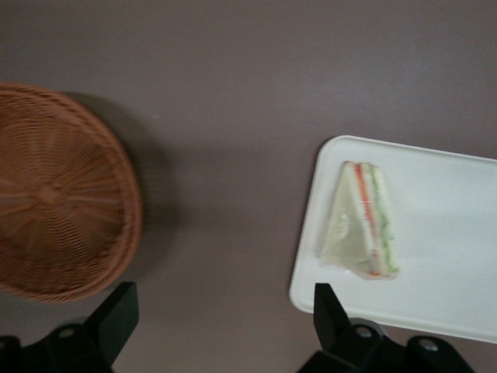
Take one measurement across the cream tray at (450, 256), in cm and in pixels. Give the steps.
Real span ≈ 26.9 cm
Opposite edges: (391, 325), (420, 147)
Apparent span = sqrt((420 - 391)^2 + (325 - 147)^2) = 180 px
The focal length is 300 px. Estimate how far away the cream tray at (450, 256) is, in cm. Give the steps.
Distance from the camera = focal length * real span / apparent span = 300 * 26.9 / 180 = 44.8 cm
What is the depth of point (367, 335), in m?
0.101
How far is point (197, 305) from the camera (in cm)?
47.4
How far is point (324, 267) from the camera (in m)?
0.442
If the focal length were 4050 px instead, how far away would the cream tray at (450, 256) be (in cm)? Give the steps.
Distance from the camera = focal length * real span / apparent span = 4050 * 26.9 / 180 = 605.2 cm
